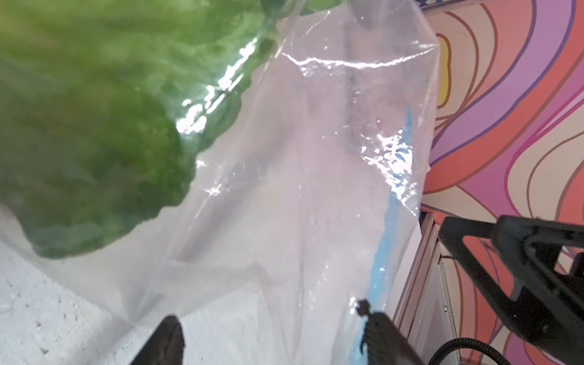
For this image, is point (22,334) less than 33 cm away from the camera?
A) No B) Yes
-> B
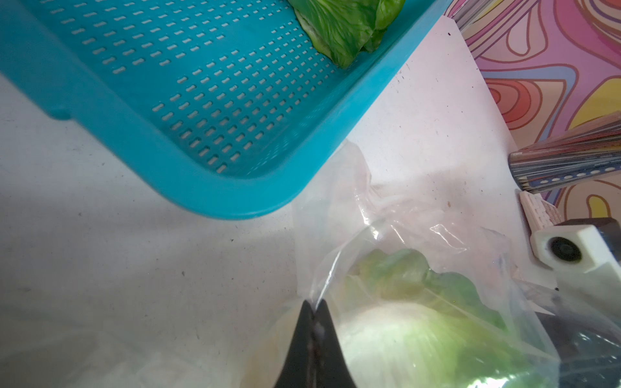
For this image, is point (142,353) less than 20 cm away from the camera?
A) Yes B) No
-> A
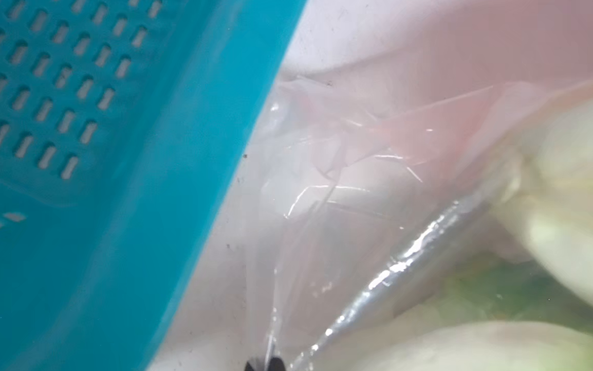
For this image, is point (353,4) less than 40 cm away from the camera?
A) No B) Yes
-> B
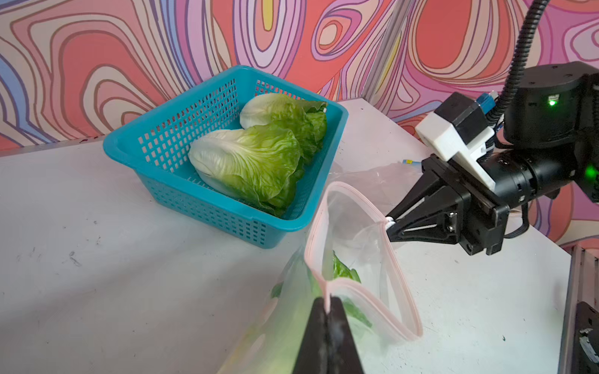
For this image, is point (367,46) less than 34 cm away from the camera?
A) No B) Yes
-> A
